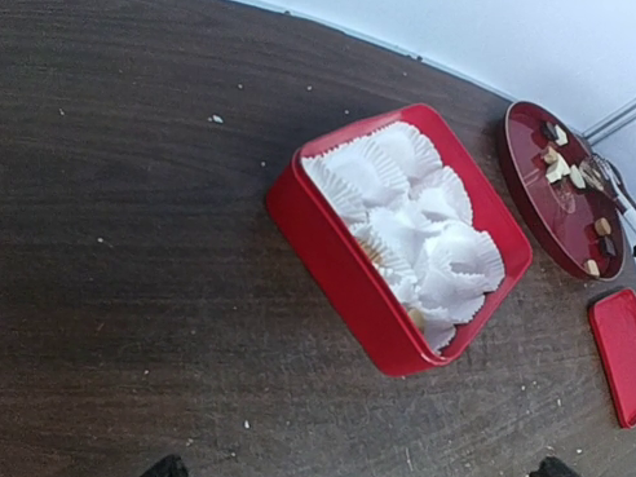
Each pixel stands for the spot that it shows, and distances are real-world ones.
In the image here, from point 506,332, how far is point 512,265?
71mm

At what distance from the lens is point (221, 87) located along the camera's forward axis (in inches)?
14.34

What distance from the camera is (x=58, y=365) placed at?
0.221 metres

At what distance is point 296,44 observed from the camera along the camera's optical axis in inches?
17.13

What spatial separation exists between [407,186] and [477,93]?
30.2cm

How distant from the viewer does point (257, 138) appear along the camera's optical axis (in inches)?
14.07

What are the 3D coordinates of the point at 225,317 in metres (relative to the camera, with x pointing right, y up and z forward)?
(-0.062, -0.052, 0.283)

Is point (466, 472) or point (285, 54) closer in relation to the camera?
point (466, 472)

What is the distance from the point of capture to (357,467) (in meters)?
0.277

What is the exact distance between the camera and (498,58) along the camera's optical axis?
59.0cm

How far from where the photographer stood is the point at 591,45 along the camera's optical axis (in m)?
0.564

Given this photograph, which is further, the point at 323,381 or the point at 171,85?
the point at 171,85

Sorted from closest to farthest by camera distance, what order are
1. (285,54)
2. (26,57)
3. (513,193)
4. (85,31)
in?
(26,57)
(85,31)
(285,54)
(513,193)

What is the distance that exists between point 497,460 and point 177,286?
0.307 m

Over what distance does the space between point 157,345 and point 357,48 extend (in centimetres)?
39.8

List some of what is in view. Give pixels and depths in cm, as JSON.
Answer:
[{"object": "red box", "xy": [385, 313], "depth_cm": 28.6}]

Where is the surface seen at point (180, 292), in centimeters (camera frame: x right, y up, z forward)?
(-9.1, -3.5, 27.6)

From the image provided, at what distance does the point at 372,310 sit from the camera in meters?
0.294
